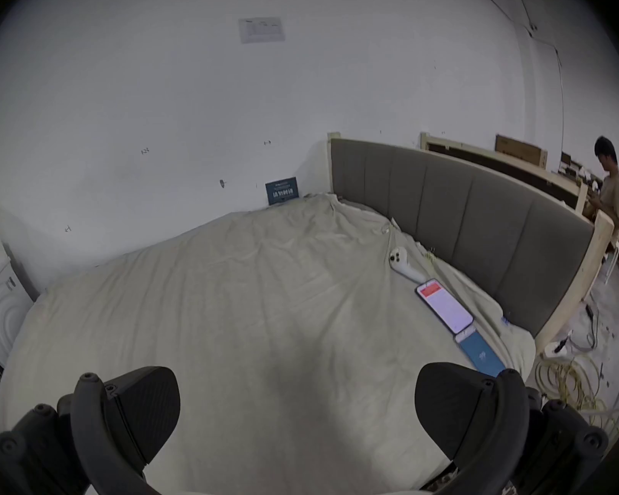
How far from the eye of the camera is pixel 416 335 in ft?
1.38

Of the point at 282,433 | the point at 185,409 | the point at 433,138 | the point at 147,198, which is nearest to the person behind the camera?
the point at 282,433

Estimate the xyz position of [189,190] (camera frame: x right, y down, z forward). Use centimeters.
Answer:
(-60.3, -29.4, 96.8)

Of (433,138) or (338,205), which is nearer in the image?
(338,205)

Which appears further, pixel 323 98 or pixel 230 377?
pixel 323 98

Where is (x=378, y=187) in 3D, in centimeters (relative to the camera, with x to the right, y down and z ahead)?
(26.5, -23.2, 79.8)

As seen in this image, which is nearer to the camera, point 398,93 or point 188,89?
point 188,89

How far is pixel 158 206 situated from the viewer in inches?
36.44

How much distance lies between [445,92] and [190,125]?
1.87 meters

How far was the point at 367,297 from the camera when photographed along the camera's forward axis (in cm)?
52.0

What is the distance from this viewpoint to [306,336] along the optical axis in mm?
448

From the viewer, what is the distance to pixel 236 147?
97.8cm

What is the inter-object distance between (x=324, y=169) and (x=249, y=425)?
4.035ft

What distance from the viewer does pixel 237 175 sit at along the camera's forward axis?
1045 mm

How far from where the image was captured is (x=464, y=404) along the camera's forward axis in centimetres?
5.0

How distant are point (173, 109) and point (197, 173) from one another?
0.35 metres

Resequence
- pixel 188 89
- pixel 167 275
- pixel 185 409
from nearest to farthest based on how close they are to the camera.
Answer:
pixel 185 409 → pixel 167 275 → pixel 188 89

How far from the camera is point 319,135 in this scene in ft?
3.67

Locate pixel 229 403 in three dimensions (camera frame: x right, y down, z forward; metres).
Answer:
(-0.151, 0.295, 0.322)

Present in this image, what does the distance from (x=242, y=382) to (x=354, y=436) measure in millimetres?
237

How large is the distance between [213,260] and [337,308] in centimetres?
47.6

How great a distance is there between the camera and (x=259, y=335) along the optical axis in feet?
1.50

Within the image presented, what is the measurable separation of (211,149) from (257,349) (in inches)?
36.98
